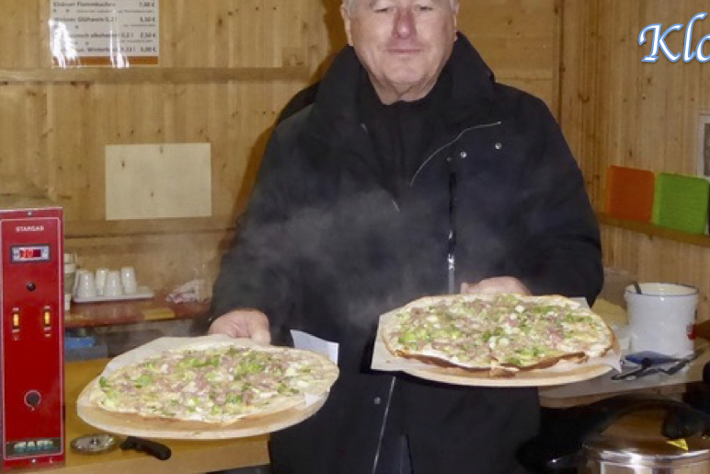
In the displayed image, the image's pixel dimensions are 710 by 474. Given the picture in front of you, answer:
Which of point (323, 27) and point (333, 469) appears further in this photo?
point (323, 27)

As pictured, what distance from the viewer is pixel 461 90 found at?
2327mm

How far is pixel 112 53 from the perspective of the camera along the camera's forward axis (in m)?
6.31

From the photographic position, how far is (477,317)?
2289mm

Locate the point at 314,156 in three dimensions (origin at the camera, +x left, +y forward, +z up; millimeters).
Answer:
(94, 2363, 186)

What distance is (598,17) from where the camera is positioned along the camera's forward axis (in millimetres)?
5880

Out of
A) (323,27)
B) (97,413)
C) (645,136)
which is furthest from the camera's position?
(323,27)

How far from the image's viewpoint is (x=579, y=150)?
6.08 metres

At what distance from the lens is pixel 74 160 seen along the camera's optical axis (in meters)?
6.32

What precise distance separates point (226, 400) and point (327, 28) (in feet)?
15.9

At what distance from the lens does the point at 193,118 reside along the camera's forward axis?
6.56 metres

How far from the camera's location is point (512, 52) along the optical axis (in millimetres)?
6089

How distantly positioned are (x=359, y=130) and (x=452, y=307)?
45 cm

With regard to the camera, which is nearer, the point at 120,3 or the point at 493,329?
the point at 493,329

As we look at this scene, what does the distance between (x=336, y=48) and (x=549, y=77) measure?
4.65ft

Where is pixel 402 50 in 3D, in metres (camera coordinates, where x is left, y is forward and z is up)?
(-0.10, 2.21, 0.41)

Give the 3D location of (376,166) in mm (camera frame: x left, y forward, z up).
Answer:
(-48, 2301, 160)

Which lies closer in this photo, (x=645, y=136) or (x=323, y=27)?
(x=645, y=136)

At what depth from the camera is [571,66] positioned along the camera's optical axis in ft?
19.9

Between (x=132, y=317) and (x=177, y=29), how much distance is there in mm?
2083

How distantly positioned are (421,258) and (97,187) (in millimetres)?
4461

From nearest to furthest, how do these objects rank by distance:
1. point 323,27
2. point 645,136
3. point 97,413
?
point 97,413 → point 645,136 → point 323,27

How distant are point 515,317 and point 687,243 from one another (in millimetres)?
3252
